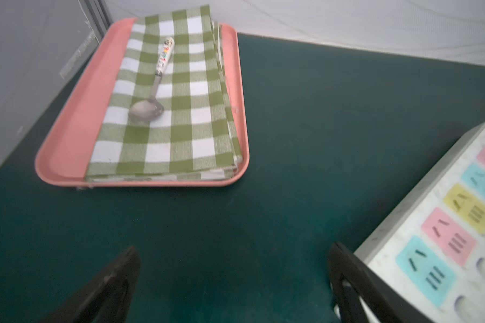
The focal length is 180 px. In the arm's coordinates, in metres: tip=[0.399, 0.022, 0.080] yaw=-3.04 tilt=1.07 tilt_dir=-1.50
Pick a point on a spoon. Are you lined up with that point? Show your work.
Spoon: pixel (146, 110)
Going straight down, the gripper lands at: (222, 269)
Offset right in the image ≈ -0.095 m
Offset up in the image ≈ 0.154 m
Image right, in the arm's axes = (cos(yaw), sin(yaw)) = (cos(-3.04), sin(-3.04)) = (-0.995, -0.101)
Image up, in the arm's axes = (-sin(yaw), cos(yaw)) = (0.101, -0.995)
Move = offset right · image right + offset up · image up = -0.095 · (-0.995, -0.101) + 0.154 · (0.101, -0.995) = (0.110, -0.144) m
New position = tip + move = (0.399, 0.022) + (0.110, -0.144) = (0.509, -0.122) m
Distance to move = √(0.110² + (-0.144)²) = 0.181 m
Lined up (within 0.02 m)? 0.181 ≥ 0.02, so no
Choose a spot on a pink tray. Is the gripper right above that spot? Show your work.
Pink tray: pixel (66, 134)
Going straight down, the gripper lands at: (222, 269)
Offset right in the image ≈ -0.182 m
Offset up in the image ≈ 0.125 m
Image right, in the arm's axes = (cos(yaw), sin(yaw)) = (cos(-3.04), sin(-3.04)) = (-0.995, -0.101)
Image up, in the arm's axes = (-sin(yaw), cos(yaw)) = (0.101, -0.995)
Move = offset right · image right + offset up · image up = -0.182 · (-0.995, -0.101) + 0.125 · (0.101, -0.995) = (0.194, -0.106) m
New position = tip + move = (0.399, 0.022) + (0.194, -0.106) = (0.593, -0.084) m
Distance to move = √(0.194² + (-0.106)²) = 0.221 m
Lined up (within 0.02 m)? 0.221 ≥ 0.02, so no
